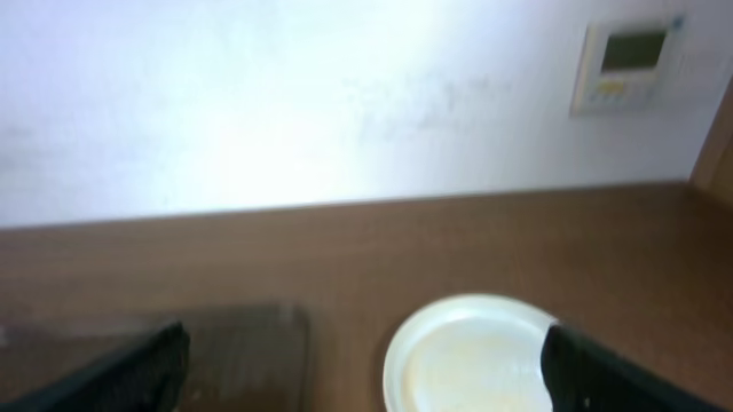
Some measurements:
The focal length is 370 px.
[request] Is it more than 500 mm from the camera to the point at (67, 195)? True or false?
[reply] true
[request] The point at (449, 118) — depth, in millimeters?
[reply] 587 mm
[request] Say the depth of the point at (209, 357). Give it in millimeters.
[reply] 388 mm
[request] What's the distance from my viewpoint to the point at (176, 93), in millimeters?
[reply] 557 mm
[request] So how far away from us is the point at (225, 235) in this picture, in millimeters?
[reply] 598 mm
